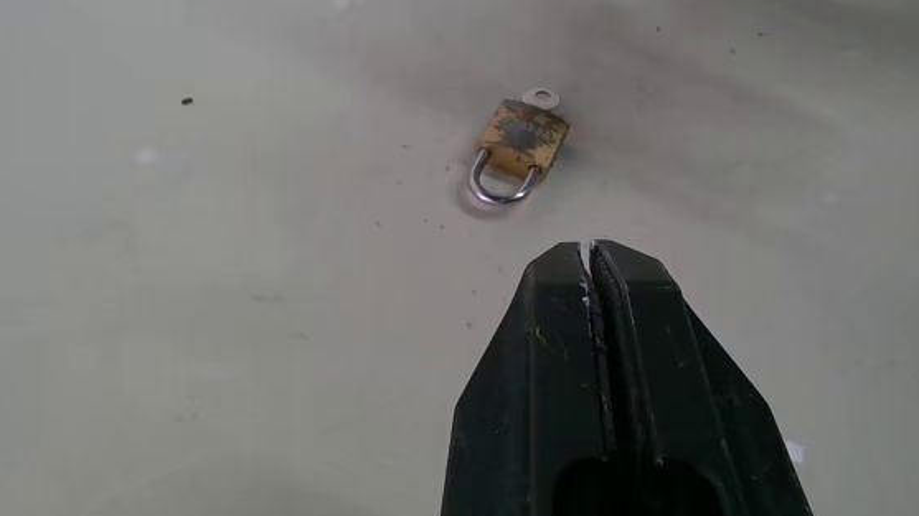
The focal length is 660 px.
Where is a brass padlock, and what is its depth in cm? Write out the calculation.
Position in the image: (522, 137)
Edge pixels: (482, 139), (547, 172)
Size in pixels = sqrt((547 - 482)^2 + (172 - 139)^2) = 73 px
Physical size: about 2.1 cm
Distance from the camera = focal length * physical size / size in pixels = 660 * 2.1 / 73 = 19.0 cm
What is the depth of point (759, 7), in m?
0.276
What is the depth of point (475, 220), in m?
0.180
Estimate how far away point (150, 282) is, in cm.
15.2
